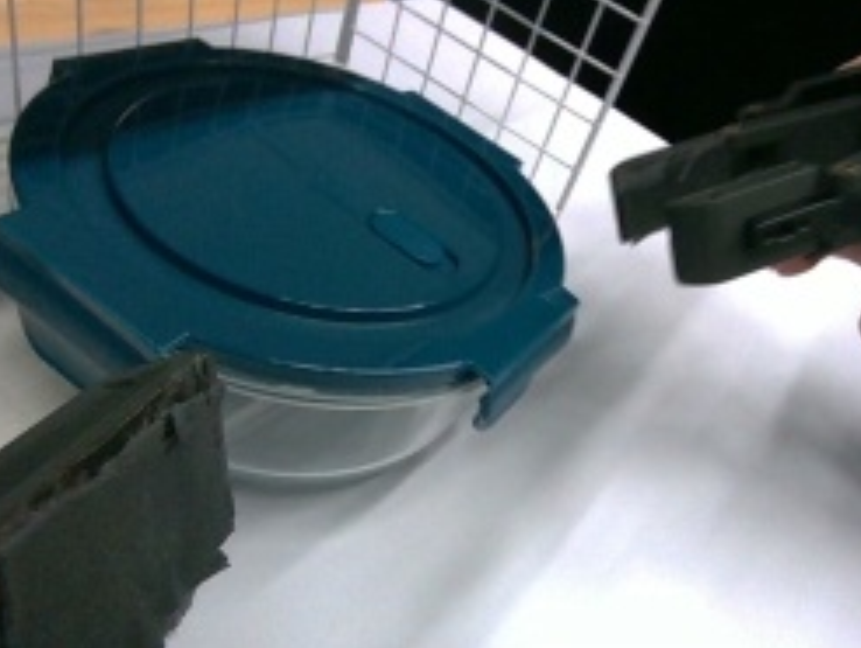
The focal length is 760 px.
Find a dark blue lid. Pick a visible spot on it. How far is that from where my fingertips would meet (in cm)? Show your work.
Where the fingertips would meet: pixel (593, 408), depth ≈ 11.4 cm
Dark blue lid: pixel (267, 218), depth ≈ 19.7 cm
Ahead = object depth − fingertip depth = 19.7 − 11.4 = 8.3 cm
Right of the fingertips ≈ -7.7 cm
Down from the fingertips ≈ -4.4 cm
Straight-line distance = √(ahead² + right² + down²) = √(8.3² + (-7.7)² + (-4.4)²) = 12.1 cm
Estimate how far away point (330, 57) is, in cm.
45.1
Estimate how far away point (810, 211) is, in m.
0.198
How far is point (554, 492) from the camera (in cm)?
27.8
